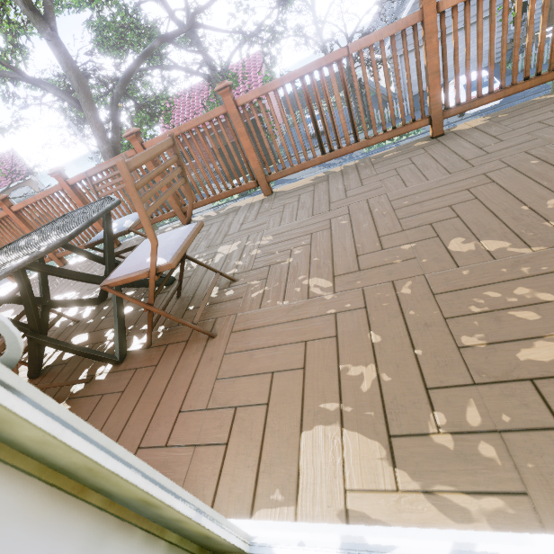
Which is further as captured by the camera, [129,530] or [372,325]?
[372,325]

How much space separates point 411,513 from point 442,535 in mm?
101

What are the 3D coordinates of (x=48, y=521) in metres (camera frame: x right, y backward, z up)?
(-0.38, -0.48, -0.40)

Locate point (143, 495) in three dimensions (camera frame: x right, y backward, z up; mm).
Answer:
(-237, -510, -388)

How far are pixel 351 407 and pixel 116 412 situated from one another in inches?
45.1

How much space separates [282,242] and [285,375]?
1165 mm

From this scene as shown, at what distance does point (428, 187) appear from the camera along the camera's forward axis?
198cm

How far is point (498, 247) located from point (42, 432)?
65.0 inches

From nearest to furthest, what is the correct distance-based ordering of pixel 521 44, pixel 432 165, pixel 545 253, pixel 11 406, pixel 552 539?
pixel 11 406
pixel 552 539
pixel 545 253
pixel 432 165
pixel 521 44

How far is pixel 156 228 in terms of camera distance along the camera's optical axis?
10.6 m

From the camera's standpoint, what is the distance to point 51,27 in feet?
25.4

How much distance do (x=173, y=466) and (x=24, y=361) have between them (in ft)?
5.66

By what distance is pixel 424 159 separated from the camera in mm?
2350

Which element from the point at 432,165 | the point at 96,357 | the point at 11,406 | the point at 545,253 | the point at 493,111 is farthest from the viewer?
the point at 493,111

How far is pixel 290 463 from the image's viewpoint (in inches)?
36.7

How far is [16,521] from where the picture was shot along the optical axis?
0.44m

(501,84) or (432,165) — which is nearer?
(432,165)

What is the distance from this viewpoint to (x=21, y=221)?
379 cm

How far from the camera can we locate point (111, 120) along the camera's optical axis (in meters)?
8.97

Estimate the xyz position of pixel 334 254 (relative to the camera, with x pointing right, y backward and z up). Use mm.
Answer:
(353, -1777, 143)

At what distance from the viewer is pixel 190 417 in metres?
1.22

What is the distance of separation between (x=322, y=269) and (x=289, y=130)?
1.74 metres

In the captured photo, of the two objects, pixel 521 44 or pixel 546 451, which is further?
pixel 521 44
